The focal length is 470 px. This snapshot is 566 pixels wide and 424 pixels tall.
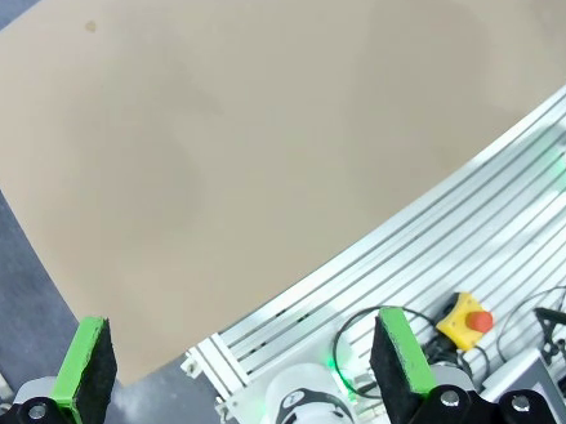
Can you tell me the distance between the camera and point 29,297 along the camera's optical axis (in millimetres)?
1497

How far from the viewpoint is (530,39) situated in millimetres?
697

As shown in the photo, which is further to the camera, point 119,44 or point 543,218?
point 543,218

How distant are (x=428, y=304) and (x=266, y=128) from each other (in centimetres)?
44.2

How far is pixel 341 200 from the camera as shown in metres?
0.671

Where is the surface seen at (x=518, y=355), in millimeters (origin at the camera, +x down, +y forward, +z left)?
(290, 840, -482)

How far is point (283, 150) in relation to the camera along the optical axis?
0.666 meters

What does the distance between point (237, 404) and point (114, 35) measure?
656mm

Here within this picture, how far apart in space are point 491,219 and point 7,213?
1.543 m

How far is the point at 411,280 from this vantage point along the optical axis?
823mm

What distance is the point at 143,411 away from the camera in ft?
5.032

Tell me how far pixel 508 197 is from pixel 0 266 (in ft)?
5.318

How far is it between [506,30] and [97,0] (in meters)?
0.676

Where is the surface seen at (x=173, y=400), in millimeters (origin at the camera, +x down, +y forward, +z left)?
(672, 1541, 378)

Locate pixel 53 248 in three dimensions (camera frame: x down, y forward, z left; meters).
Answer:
(0.056, 0.641, 0.342)

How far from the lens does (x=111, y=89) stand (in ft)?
2.128

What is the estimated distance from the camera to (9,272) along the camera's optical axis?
1492 millimetres

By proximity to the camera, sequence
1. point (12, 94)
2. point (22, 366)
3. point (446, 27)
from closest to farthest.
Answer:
point (12, 94)
point (446, 27)
point (22, 366)

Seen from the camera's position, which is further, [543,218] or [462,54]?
[543,218]

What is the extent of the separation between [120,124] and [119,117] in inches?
0.40

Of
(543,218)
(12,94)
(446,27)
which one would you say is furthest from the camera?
(543,218)

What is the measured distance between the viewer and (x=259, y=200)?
0.663 metres

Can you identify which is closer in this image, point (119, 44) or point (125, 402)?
point (119, 44)
